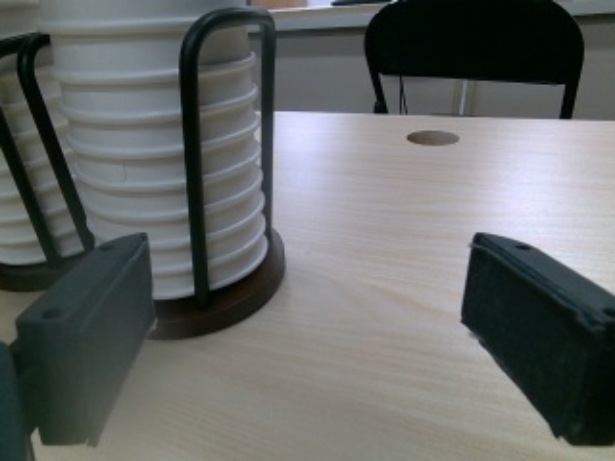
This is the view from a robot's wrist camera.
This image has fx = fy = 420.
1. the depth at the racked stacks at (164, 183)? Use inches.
6.4 in.
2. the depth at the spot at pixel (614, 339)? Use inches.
2.6 in.
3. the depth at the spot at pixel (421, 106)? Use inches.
61.3 in.
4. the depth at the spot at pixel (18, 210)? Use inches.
8.2 in.
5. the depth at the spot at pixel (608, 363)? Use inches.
2.7 in.
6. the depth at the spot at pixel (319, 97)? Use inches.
65.4 in.
